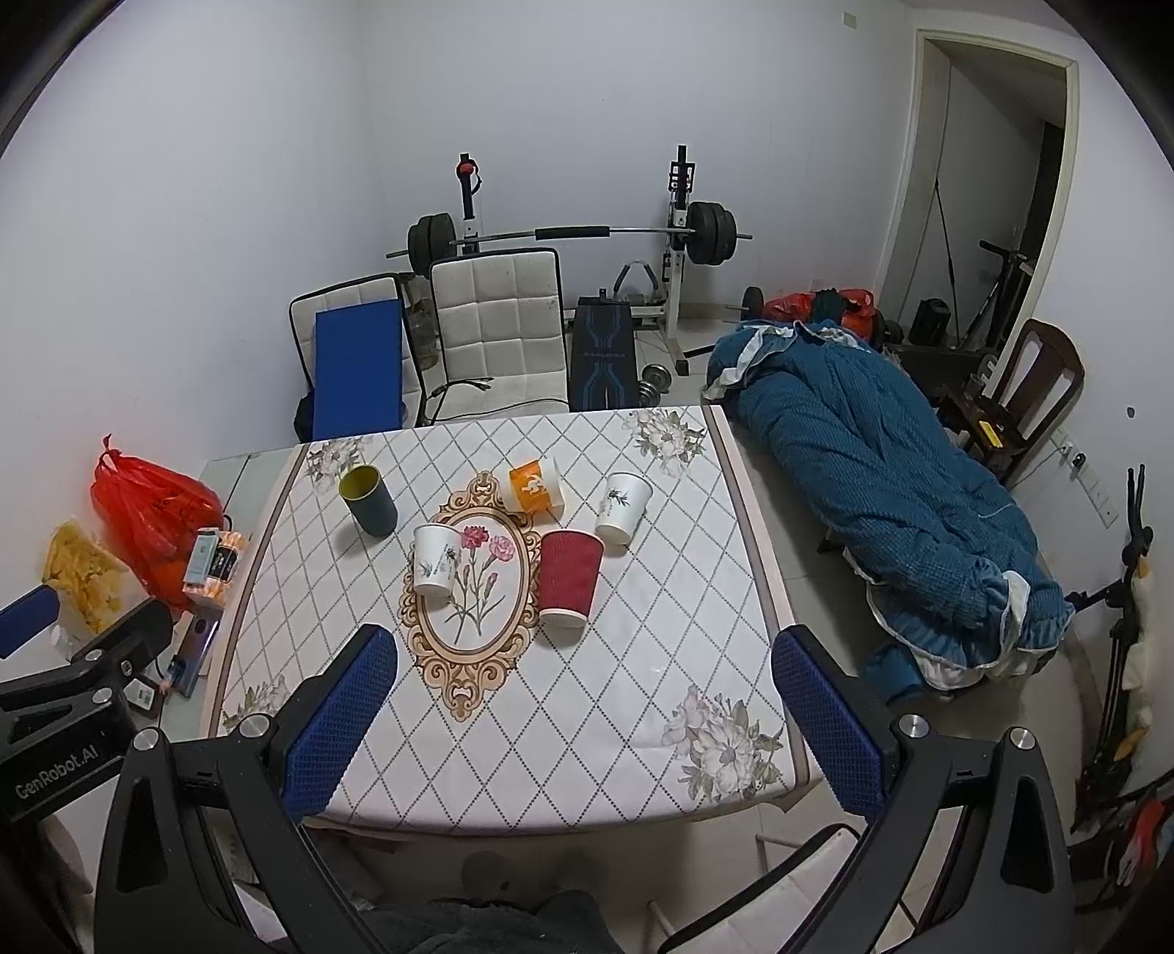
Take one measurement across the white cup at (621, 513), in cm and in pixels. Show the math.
Real span: about 10.5 cm
Opposite edges: (613, 543), (633, 474)
Span in pixels = sqrt((633 - 613)^2 + (543 - 474)^2) = 72 px
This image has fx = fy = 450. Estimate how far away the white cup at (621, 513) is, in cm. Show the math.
Distance from the camera = focal length * real span / span in pixels = 450 * 10.5 / 72 = 65.6 cm
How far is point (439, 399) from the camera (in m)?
1.432
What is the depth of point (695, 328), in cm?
249.6
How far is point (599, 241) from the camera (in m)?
2.126
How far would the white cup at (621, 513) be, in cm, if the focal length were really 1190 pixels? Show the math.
Distance from the camera = focal length * real span / span in pixels = 1190 * 10.5 / 72 = 173.5 cm
